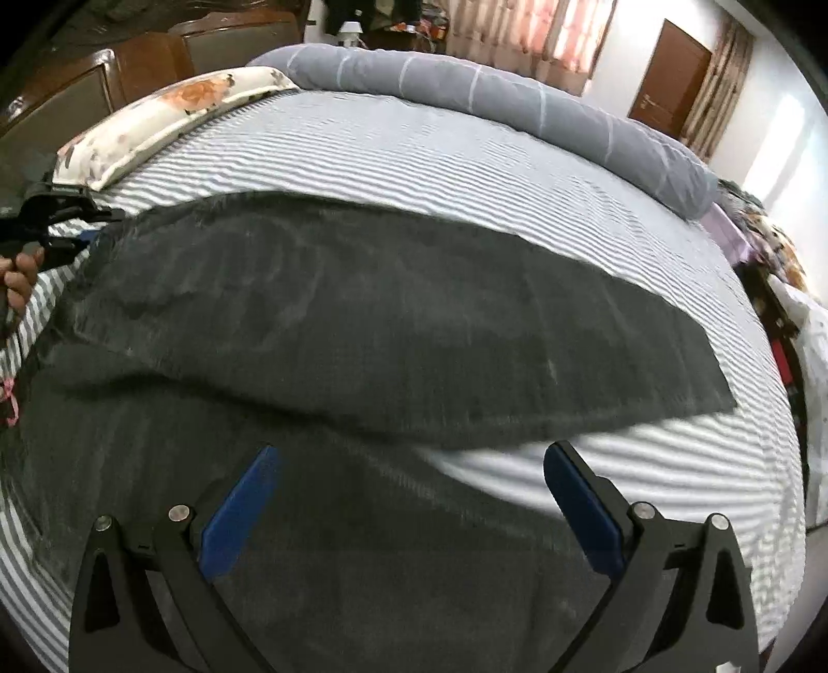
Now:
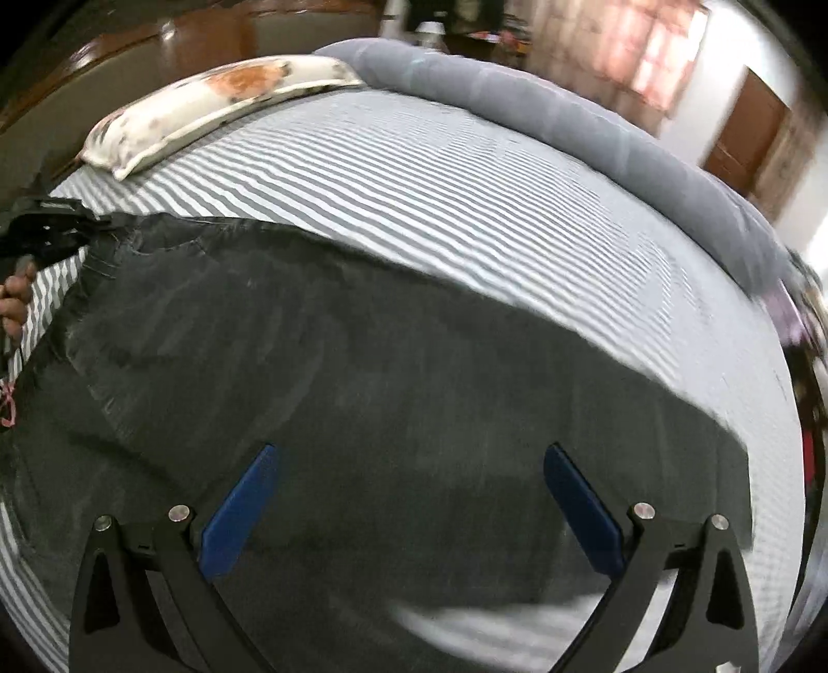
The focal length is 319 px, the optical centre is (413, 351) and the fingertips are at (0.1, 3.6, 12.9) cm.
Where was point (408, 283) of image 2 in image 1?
[377, 216]
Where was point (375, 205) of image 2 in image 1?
[337, 172]
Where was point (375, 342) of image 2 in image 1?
[362, 256]
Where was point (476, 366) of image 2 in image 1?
[443, 264]
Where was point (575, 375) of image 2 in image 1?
[524, 265]
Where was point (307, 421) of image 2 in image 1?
[316, 312]
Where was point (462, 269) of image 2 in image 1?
[416, 205]
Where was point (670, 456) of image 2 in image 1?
[625, 320]
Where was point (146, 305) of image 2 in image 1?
[155, 265]
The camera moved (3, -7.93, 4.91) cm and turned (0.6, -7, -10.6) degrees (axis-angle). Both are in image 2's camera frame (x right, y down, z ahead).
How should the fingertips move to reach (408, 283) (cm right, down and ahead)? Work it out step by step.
Same point in image 1: (377, 216)
Lens distortion: too large to triangulate
Depth ≈ 26.1 cm
Right of the camera = (x - centre x) * depth / focal length = (408 - 413) * 26.1 / 319 = -0.4 cm
Down from the camera = (y - centre y) * depth / focal length = (283 - 351) * 26.1 / 319 = -5.6 cm
From the fingertips = (right, down, depth) - fingertips = (-0.4, -5.6, 26.1) - (0.1, 3.6, 12.9) = (-0.5, -9.2, 13.2) cm
Between the fingers? no
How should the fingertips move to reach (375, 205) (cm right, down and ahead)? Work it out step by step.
Same point in image 1: (337, 172)
Lens distortion: too large to triangulate
Depth ≈ 31.2 cm
Right of the camera ≈ -4.0 cm
Down from the camera ≈ -15.5 cm
From the fingertips = (right, down, depth) - fingertips = (-4.0, -15.5, 31.2) - (0.1, 3.6, 12.9) = (-4.1, -19.1, 18.3) cm
Between the fingers? no
